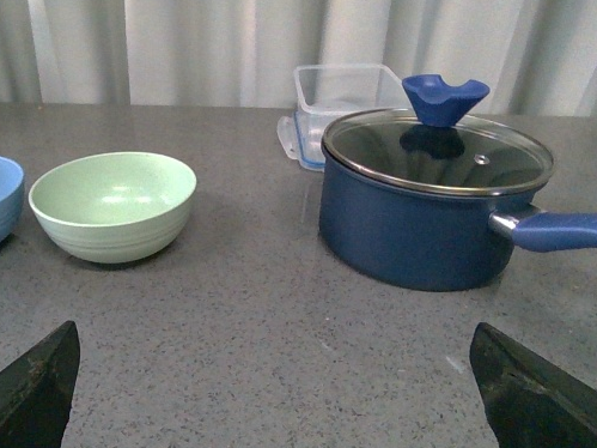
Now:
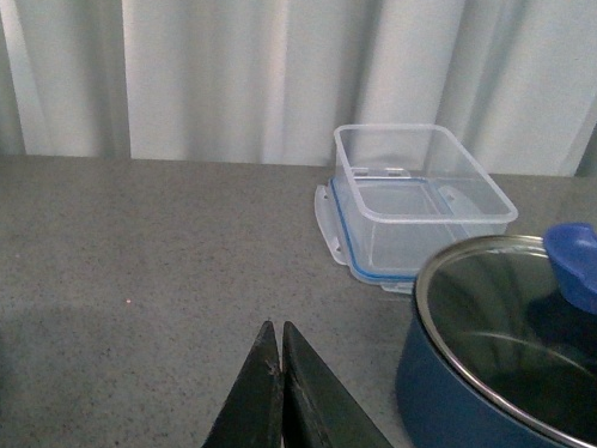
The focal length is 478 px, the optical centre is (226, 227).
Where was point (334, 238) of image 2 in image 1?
[289, 144]
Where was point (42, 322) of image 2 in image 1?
hidden
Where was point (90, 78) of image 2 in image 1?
[96, 34]
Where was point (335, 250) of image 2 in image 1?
[289, 151]
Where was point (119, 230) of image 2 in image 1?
[118, 145]
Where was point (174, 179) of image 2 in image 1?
[165, 116]
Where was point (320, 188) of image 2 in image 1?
[283, 118]
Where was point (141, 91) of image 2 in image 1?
[139, 44]
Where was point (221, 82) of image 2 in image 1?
[205, 37]
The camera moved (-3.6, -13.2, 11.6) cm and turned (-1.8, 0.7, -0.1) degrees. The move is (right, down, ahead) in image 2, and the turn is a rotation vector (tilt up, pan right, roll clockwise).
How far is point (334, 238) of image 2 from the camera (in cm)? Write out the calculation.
In image 1: (289, 144)
Lens distortion: small
Corrected for the turn = (289, 144) rotated by (1.8, -0.7, 0.1) degrees = (284, 129)
Disparity in y = 129 − 238 = -109 px
Pixels from centre = 129 − 227 = -98 px
Depth = (focal length × move down − pixels from centre × move ahead) ÷ disparity = (478 × (-13.2) − (-98) × 11.6) ÷ (-109) = (-6309.6 − (-1136.8)) ÷ (-109) = -5172.8 ÷ (-109) = 47.5 cm
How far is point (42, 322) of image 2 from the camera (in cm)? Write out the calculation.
In image 1: hidden, so can't triangulate
Depth by eye ≈ 38.9 cm
